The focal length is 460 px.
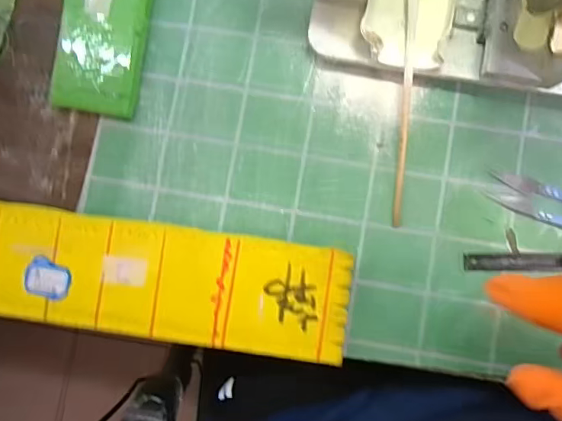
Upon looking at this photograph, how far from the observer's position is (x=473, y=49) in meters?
0.284

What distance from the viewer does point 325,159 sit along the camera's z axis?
0.314 meters

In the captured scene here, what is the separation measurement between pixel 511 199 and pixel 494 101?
0.221 feet

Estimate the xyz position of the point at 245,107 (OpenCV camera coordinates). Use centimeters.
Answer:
(-2.4, -7.2, 31.7)

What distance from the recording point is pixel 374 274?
0.312m

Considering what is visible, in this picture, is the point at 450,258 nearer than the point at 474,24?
No

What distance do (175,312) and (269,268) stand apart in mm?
65

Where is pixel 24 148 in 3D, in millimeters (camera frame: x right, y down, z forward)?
(-178, -44, 326)

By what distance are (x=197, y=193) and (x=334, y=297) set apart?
115 mm

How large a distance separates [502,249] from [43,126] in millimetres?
323

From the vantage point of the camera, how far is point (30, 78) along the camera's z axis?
326mm

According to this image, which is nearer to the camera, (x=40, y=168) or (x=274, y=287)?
(x=274, y=287)

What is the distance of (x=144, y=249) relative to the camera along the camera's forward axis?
296 mm

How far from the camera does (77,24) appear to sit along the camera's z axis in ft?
1.018

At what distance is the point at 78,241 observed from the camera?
0.981 ft

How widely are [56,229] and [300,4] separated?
22.0cm

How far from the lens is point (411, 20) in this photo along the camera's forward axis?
279mm

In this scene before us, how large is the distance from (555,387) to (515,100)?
0.623 ft

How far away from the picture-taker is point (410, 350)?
312mm

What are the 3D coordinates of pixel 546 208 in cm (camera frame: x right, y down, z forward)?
(17.6, -0.2, 30.2)
